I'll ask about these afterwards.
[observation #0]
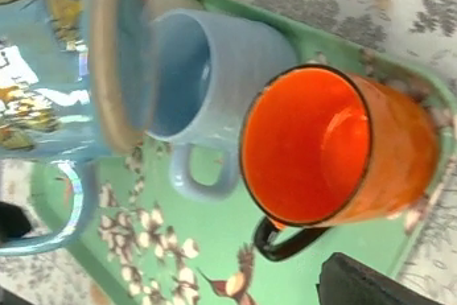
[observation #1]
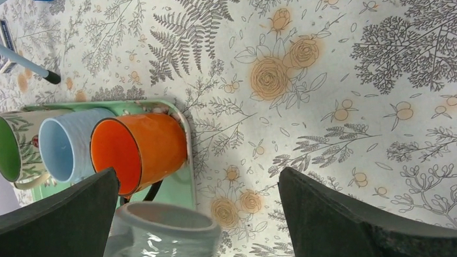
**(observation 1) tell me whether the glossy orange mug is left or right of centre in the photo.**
Left.

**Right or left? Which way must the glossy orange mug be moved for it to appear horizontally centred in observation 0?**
Left.

